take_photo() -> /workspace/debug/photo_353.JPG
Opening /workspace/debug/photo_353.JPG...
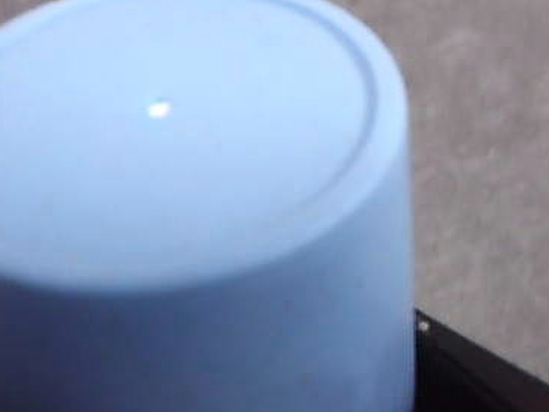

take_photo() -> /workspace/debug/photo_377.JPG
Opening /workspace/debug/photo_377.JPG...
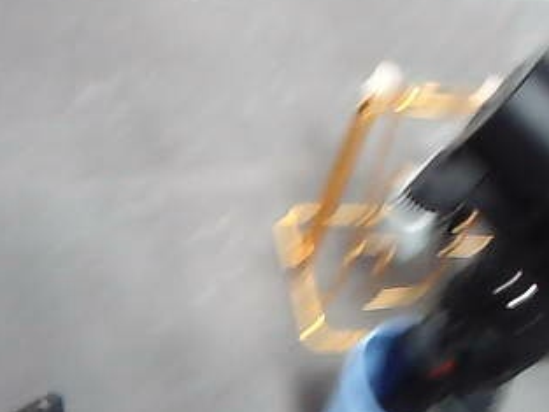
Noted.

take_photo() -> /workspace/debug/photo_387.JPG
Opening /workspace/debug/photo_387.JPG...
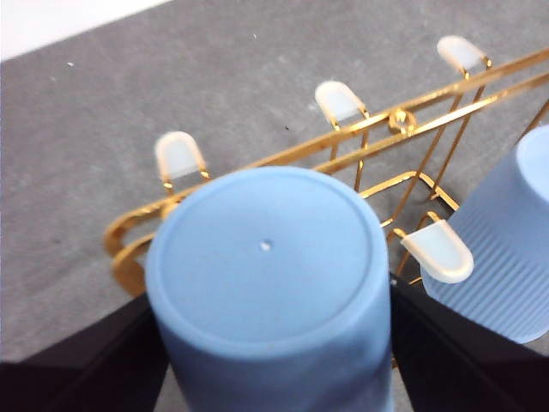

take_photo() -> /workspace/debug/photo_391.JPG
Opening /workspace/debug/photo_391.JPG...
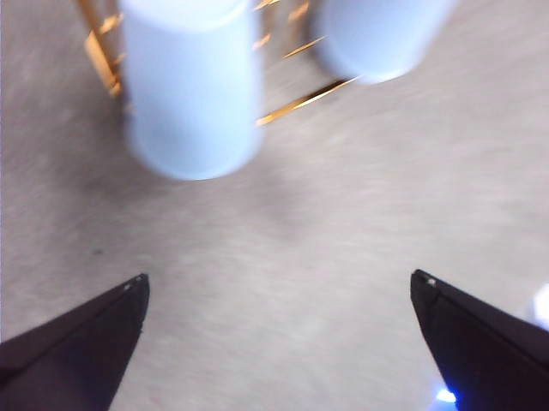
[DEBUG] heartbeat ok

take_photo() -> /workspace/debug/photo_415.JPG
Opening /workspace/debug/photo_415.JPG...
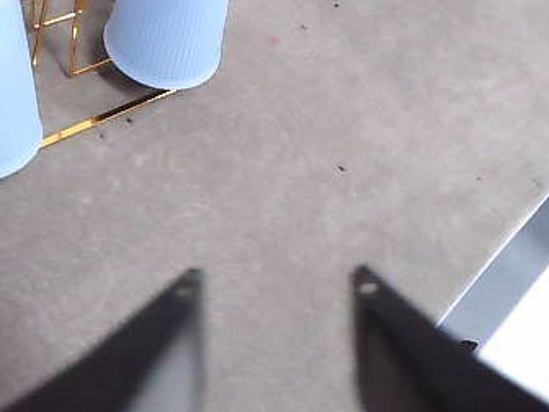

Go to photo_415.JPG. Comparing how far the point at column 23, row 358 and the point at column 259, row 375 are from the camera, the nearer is the point at column 23, row 358.
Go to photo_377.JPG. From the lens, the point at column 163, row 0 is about eighty-one centimetres away.
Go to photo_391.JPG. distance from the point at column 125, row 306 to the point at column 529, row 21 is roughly forty-six centimetres
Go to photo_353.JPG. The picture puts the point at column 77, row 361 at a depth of seven centimetres.
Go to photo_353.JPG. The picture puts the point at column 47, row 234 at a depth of seven centimetres.
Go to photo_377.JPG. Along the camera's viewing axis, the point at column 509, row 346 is thirty-four centimetres out.
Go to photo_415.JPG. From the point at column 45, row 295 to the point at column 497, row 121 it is forty-two centimetres.
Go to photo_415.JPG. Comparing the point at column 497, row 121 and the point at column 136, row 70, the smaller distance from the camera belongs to the point at column 136, row 70.
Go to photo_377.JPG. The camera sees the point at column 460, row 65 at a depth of eighty-six centimetres.
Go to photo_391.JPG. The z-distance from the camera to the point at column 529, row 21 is thirty-nine centimetres.
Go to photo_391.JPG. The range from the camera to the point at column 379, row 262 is thirty-two centimetres.
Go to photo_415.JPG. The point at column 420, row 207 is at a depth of fifty-eight centimetres.
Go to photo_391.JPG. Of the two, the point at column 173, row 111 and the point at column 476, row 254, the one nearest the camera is the point at column 173, row 111.
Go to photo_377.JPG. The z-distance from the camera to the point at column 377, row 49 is eighty-four centimetres.
